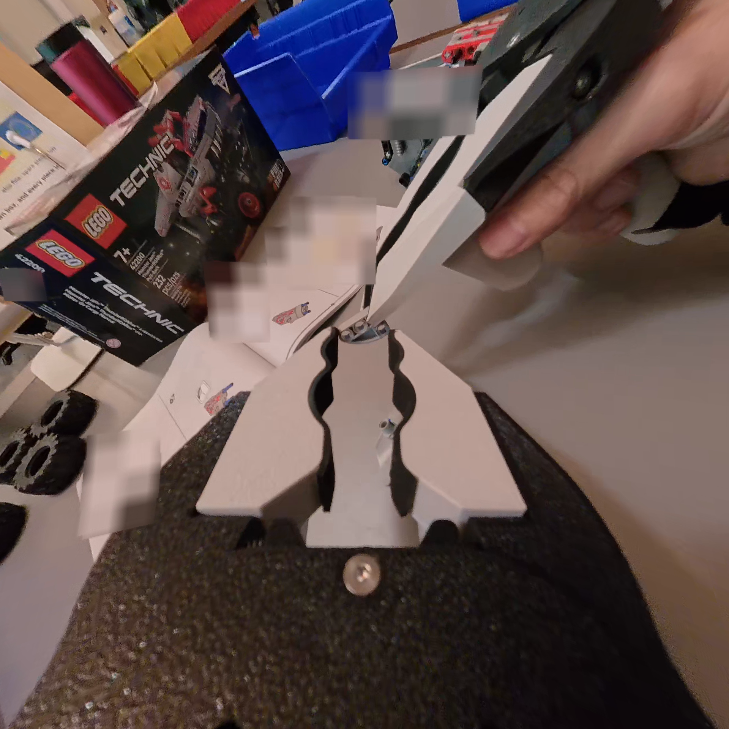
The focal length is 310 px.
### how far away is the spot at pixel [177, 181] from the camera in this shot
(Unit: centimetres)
29.9 centimetres

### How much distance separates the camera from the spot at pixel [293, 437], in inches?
3.1 inches

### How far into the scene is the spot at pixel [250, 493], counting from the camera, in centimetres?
6.6 centimetres

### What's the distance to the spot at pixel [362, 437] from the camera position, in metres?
0.197 metres

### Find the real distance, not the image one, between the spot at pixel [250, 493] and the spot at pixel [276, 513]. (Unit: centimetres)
0.7 centimetres

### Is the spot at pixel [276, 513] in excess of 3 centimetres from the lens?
yes

